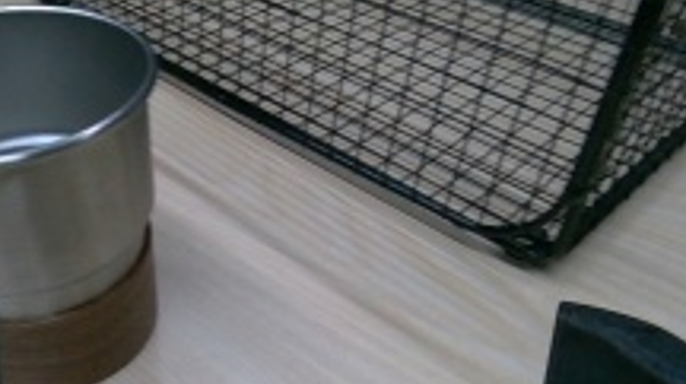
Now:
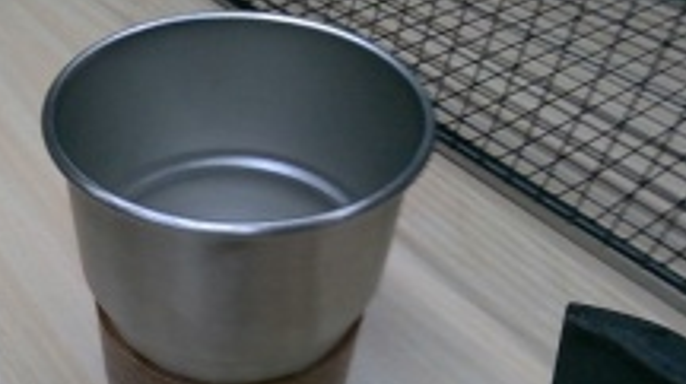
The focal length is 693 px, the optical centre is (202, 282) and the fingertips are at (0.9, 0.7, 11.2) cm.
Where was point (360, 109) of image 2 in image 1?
[118, 76]
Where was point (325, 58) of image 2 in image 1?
[78, 37]
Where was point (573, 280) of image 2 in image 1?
[359, 220]
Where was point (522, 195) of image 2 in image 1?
[317, 154]
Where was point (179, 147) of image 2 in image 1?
out of view
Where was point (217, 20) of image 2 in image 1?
out of view
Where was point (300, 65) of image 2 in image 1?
[61, 46]
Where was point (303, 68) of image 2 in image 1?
[64, 49]
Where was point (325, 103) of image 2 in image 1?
[93, 76]
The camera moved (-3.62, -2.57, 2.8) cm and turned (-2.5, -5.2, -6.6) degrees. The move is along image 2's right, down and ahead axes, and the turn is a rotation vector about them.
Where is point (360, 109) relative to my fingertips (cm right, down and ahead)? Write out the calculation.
In image 1: (118, 76)
Lens distortion: small
With the camera's turn undone = (118, 76) rotated by (2.5, 5.2, 6.6) degrees = (207, 39)
Parallax in x = 207 - 360 = -153 px
Pixels from centre = 207 - 202 = 5 px
Depth = (focal length × move right - pixels from centre × move ahead) / parallax = (693 × (-3.62) - 5 × 2.8) / (-153) = (-2508.66 - 14) / (-153) = -2522.66 / (-153) = 16.5 cm
Right of the camera = (x - centre x) × depth / focal length = (360 - 202) × 16.5 / 693 = 3.8 cm
Down from the camera = (y - centre y) × depth / focal length = (109 - 282) × 16.5 / 693 = -4.1 cm
Offset = (right, down, depth) - fingertips = (3.8, -4.1, 16.5) - (0.9, 0.7, 11.2) = (2.9, -4.8, 5.3) cm
Between the fingers? no
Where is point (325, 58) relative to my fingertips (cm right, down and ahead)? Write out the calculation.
In image 1: (78, 37)
Lens distortion: small
With the camera's turn undone = (78, 37) rotated by (2.5, 5.2, 6.6) degrees = (171, -4)
Parallax in x = 171 - 325 = -154 px
Pixels from centre = 171 - 202 = -31 px
Depth = (focal length × move right - pixels from centre × move ahead) / parallax = (693 × (-3.62) - (-31) × 2.8) / (-154) = (-2508.66 - (-86.8)) / (-154) = -2421.86 / (-154) = 15.7 cm
Right of the camera = (x - centre x) × depth / focal length = (325 - 202) × 15.7 / 693 = 2.8 cm
Down from the camera = (y - centre y) × depth / focal length = (58 - 282) × 15.7 / 693 = -5.1 cm
Offset = (right, down, depth) - fingertips = (2.8, -5.1, 15.7) - (0.9, 0.7, 11.2) = (1.9, -5.8, 4.5) cm
Between the fingers? no
